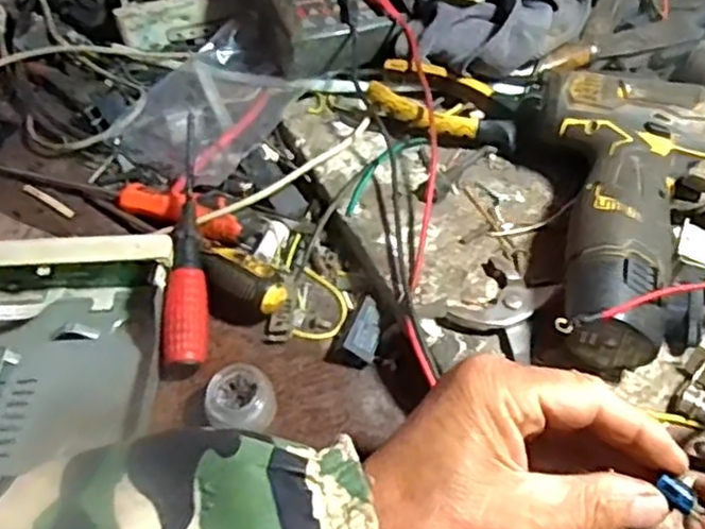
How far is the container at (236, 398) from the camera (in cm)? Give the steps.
Edges: (203, 398), (276, 398)
Actual size ≈ 3.8 cm
Apparent size = 276 - 203 = 73 px
Focal length ≈ 720 px
Depth = focal length · actual size / apparent size = 720 · 3.8 / 73 = 37.5 cm
